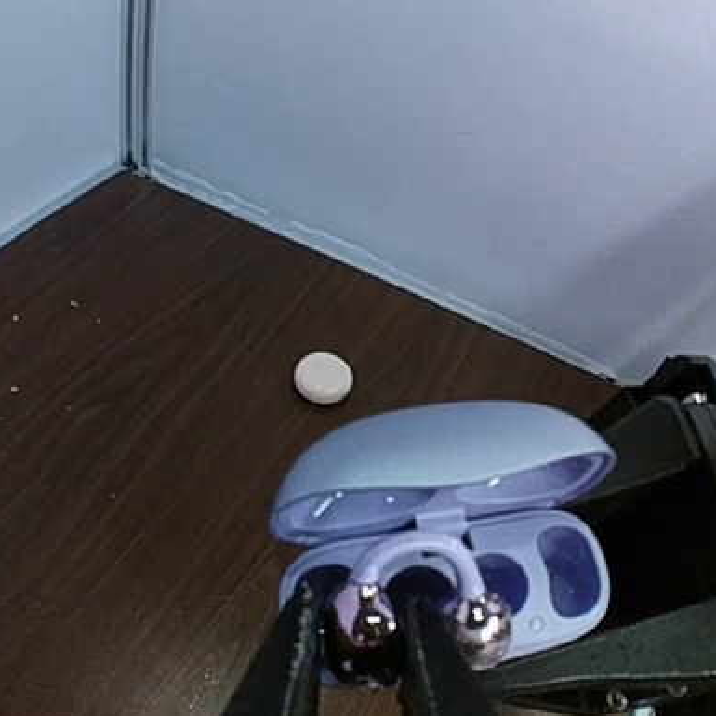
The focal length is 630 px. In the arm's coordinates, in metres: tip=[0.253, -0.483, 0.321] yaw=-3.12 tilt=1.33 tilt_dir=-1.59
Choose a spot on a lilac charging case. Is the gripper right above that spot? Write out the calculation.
Lilac charging case: at (477, 471)
Spot straight below the gripper: (361, 625)
Gap right in the image ≈ 0.015 m
Gap up in the image ≈ 0.020 m
Image right, in the arm's axes = (cos(yaw), sin(yaw)) = (cos(-3.12), sin(-3.12)) = (-1.000, -0.022)
Image up, in the arm's axes = (-sin(yaw), cos(yaw)) = (0.022, -1.000)
Move = gap right × image right + gap up × image up = 0.015 × (-1.000, -0.022) + 0.020 × (0.022, -1.000) = (-0.015, -0.020) m
New position = tip + move = (0.253, -0.483) + (-0.015, -0.020) = (0.238, -0.503) m
Length of the move = √((-0.015)² + (-0.020)²) = 0.025 m
Lined up (within 0.02 m)? 0.025 ≥ 0.02, so no
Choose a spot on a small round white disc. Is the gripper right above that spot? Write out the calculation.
Small round white disc: at (324, 378)
Spot straight below the gripper: (361, 625)
Gap right in the image ≈ 0.017 m (measured parallel to the ground, though from here the point appears left of the landing spot)
Gap up in the image ≈ 0.327 m
Image right, in the arm's axes = (cos(yaw), sin(yaw)) = (cos(-3.12), sin(-3.12)) = (-1.000, -0.022)
Image up, in the arm's axes = (-sin(yaw), cos(yaw)) = (0.022, -1.000)
Move = gap right × image right + gap up × image up = 0.017 × (-1.000, -0.022) + 0.327 × (0.022, -1.000) = (-0.010, -0.327) m
New position = tip + move = (0.253, -0.483) + (-0.010, -0.327) = (0.243, -0.810) m
Length of the move = √((-0.010)² + (-0.327)²) = 0.327 m
Lined up (within 0.02 m)? 0.327 ≥ 0.02, so no
